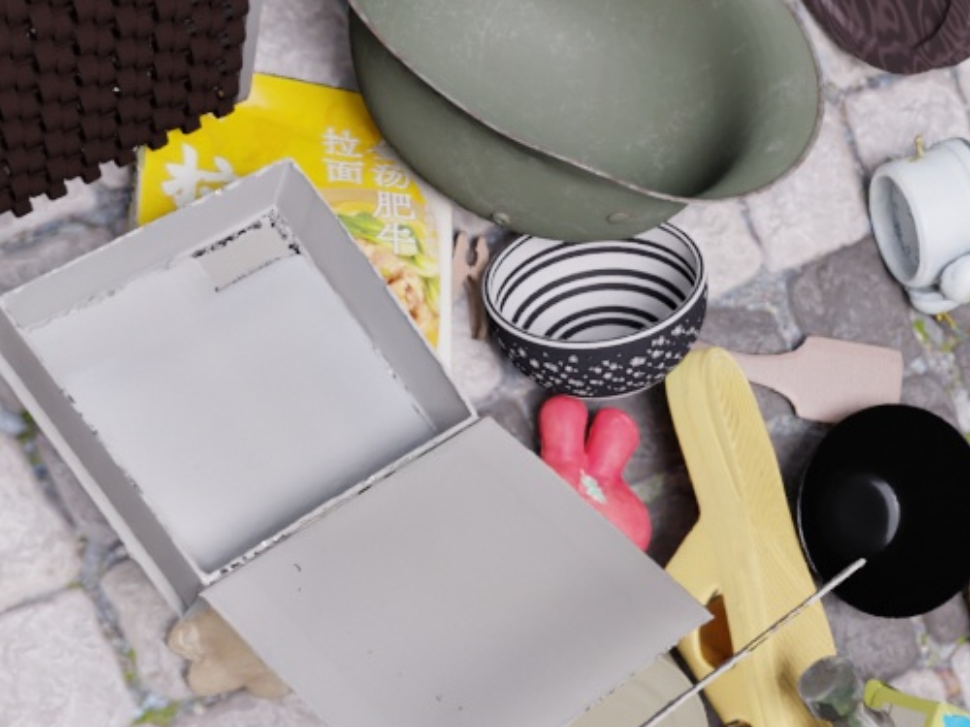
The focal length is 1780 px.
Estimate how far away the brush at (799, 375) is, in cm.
105.1
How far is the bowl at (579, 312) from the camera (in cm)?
97.0
